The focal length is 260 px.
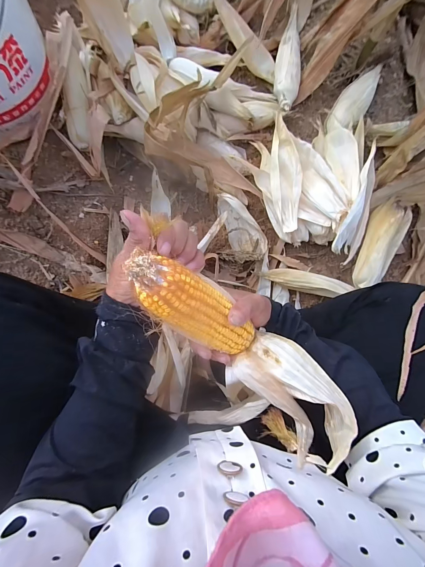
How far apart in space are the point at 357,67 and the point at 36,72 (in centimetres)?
67.4

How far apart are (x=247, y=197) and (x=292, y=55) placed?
308mm

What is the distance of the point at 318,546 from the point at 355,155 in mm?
580

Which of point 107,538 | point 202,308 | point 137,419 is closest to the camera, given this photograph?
point 107,538

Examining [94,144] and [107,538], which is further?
[94,144]

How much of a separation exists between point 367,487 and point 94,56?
2.739 feet

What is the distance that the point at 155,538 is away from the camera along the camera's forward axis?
0.524 feet

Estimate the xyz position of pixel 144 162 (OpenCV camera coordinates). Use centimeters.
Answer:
(-16.9, -30.1, 65.7)

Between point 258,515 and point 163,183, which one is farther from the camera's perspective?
point 163,183

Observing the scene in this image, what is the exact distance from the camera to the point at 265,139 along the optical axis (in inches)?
24.04

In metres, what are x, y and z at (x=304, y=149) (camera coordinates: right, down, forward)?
(0.180, -0.262, 0.516)

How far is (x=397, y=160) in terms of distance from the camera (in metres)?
0.471

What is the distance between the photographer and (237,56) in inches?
21.61

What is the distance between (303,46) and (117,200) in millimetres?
563

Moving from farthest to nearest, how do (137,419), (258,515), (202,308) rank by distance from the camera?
1. (137,419)
2. (202,308)
3. (258,515)

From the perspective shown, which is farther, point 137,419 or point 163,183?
point 163,183

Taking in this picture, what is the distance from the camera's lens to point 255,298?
0.292 meters

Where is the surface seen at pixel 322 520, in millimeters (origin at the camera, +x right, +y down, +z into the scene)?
(77, 165, 184)

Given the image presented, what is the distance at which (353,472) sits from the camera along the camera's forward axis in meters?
0.263

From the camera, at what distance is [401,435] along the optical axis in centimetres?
27.2

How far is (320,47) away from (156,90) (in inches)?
13.37

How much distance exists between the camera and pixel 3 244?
1.822 ft

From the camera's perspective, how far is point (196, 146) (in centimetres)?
59.9
